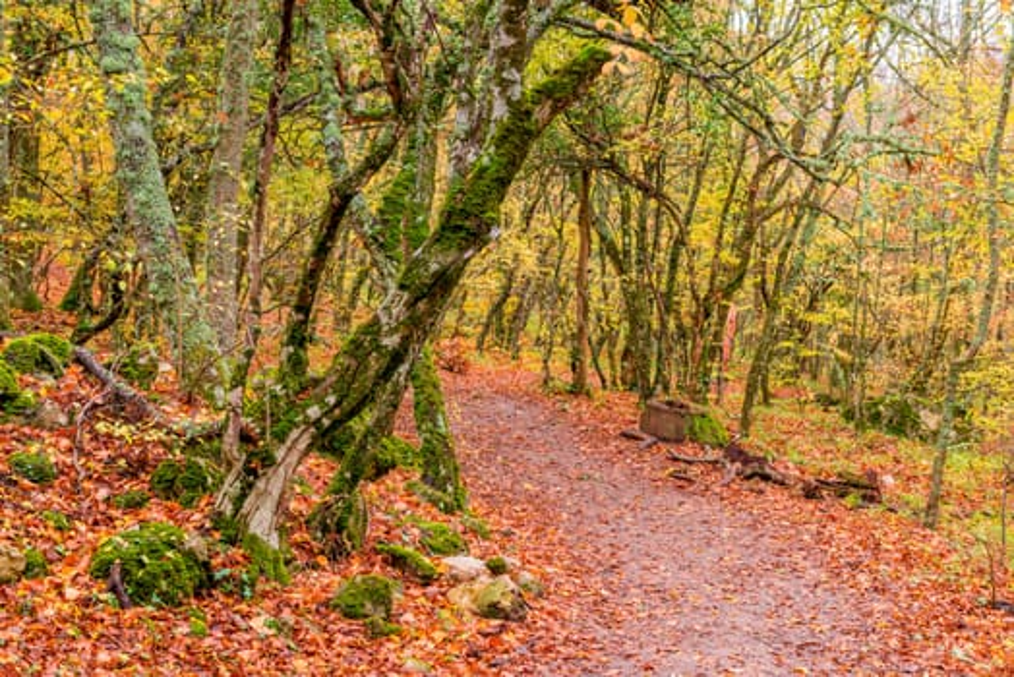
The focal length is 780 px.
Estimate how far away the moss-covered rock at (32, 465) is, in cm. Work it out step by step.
Endpoints: (10, 467), (56, 467)
Physical size ≈ 35.0 cm
Size in pixels = 56 − 10 = 46 px
Distance = focal length × physical size / size in pixels = 780 × 35.0 / 46 = 593.5 cm
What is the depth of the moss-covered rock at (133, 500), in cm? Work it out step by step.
Endpoints: (112, 499), (149, 499)
Physical size ≈ 30.1 cm
Size in pixels = 149 − 112 = 37 px
Distance = focal length × physical size / size in pixels = 780 × 30.1 / 37 = 634.5 cm
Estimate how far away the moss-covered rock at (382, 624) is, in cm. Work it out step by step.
Endpoints: (365, 625), (400, 628)
Physical size ≈ 28.1 cm
Size in pixels = √((400 − 365)² + (628 − 625)²) = 35 px
Distance = focal length × physical size / size in pixels = 780 × 28.1 / 35 = 626.2 cm
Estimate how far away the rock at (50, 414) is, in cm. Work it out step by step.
Endpoints: (33, 420), (68, 420)
Physical size ≈ 31.2 cm
Size in pixels = 68 − 33 = 35 px
Distance = focal length × physical size / size in pixels = 780 × 31.2 / 35 = 695.3 cm
